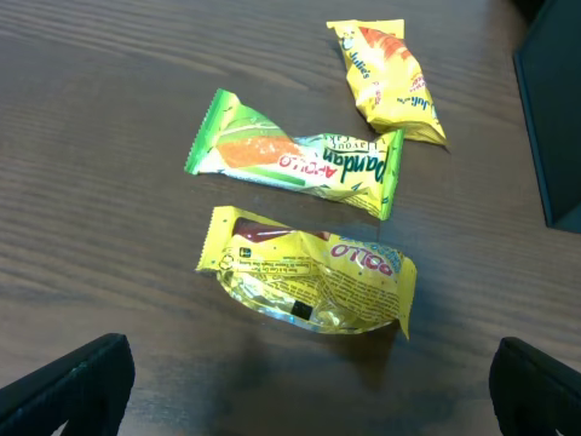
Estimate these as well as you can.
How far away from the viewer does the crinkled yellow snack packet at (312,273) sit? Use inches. 7.4 inches
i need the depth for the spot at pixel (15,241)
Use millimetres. 212 millimetres
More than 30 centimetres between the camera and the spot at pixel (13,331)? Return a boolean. false
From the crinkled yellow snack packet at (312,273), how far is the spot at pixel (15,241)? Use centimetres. 15.8 centimetres
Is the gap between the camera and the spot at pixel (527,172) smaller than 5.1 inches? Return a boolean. false
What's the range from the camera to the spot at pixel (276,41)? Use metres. 0.317 metres
